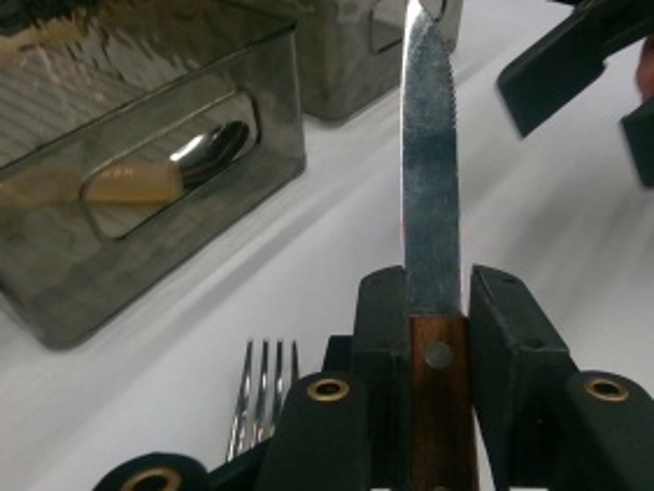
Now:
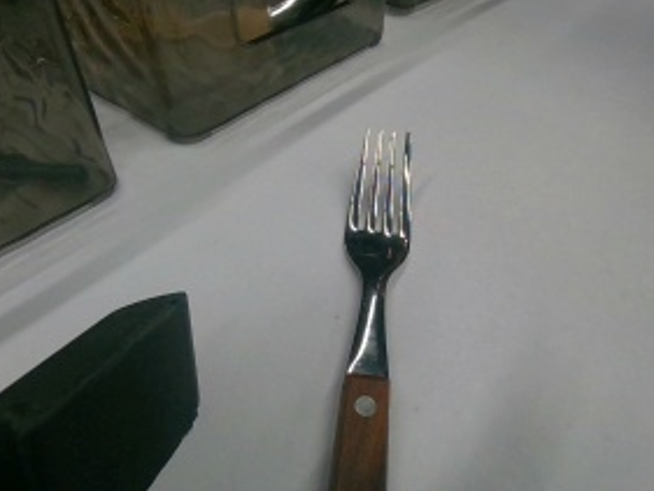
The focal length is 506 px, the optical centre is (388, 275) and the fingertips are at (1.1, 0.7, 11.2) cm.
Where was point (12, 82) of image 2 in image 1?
out of view
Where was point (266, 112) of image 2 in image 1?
[162, 292]
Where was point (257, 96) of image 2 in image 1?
[145, 279]
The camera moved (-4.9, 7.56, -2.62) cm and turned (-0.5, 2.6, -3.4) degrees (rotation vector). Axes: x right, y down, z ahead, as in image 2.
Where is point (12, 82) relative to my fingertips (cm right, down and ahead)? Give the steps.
In image 1: out of view, so can't triangulate
Depth ≈ 14.3 cm
Right of the camera ≈ -10.8 cm
Down from the camera ≈ -5.5 cm
Offset = (right, down, depth) - fingertips = (-10.8, -5.5, 14.3) - (1.1, 0.7, 11.2) = (-11.9, -6.2, 3.1) cm
Between the fingers? no
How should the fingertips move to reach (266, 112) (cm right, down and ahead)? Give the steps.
In image 1: (162, 292)
Lens distortion: small
Corrected for the turn = (162, 292) rotated by (0.5, -2.6, 3.4) degrees = (133, 273)
Disparity in y = 273 - 112 = 161 px
Pixels from centre = 273 - 275 = -2 px
Depth = (focal length · move down - pixels from centre · move ahead) / disparity = (506 · 7.56 - (-2) · (-2.62)) / 161 = (3825.36 - 5.24) / 161 = 3820.12 / 161 = 23.7 cm
Right of the camera = (x - centre x) · depth / focal length = (266 - 388) · 23.7 / 506 = -5.7 cm
Down from the camera = (y - centre y) · depth / focal length = (112 - 275) · 23.7 / 506 = -7.6 cm
Offset = (right, down, depth) - fingertips = (-5.7, -7.6, 23.7) - (1.1, 0.7, 11.2) = (-6.8, -8.3, 12.5) cm
Between the fingers? no
